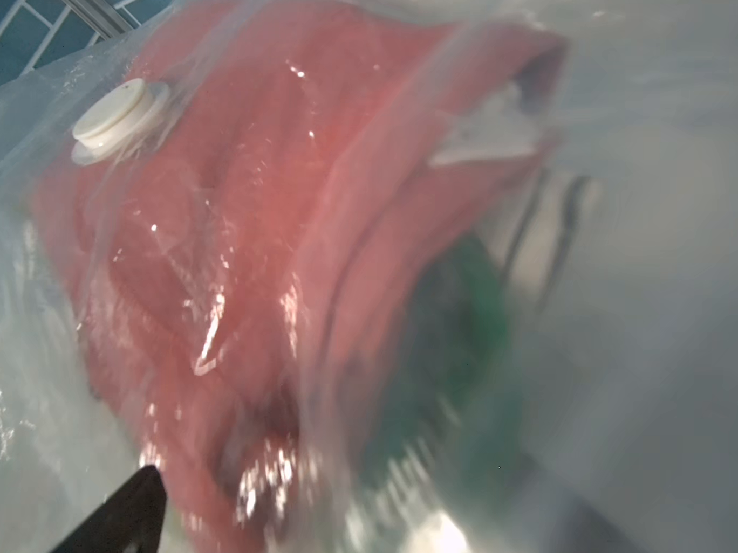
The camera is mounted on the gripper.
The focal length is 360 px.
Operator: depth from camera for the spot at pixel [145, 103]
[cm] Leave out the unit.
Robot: 15.8
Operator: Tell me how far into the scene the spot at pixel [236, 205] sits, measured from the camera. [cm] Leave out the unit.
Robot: 12.4
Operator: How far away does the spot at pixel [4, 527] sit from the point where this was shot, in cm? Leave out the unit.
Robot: 25.0
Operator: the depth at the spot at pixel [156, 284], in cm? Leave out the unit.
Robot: 12.9
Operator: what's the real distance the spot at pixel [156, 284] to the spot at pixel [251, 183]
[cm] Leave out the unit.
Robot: 5.1
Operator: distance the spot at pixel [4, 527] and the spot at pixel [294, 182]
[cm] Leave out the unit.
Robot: 34.8
